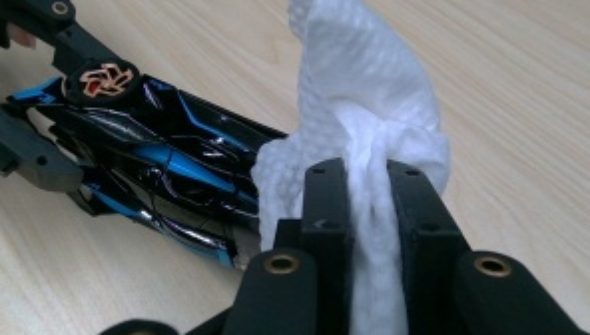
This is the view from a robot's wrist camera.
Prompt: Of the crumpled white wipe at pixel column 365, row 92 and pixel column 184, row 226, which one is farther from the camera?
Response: pixel column 184, row 226

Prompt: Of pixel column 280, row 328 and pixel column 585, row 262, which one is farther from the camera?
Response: pixel column 585, row 262

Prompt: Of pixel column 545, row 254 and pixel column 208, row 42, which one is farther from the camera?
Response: pixel column 208, row 42

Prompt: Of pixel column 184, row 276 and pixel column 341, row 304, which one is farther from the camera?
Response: pixel column 184, row 276

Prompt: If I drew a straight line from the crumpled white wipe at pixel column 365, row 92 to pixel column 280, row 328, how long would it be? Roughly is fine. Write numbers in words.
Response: seven centimetres

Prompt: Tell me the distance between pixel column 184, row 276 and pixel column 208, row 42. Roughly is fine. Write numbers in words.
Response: fifteen centimetres

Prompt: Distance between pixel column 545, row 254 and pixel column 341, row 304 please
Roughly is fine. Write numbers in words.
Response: fifteen centimetres

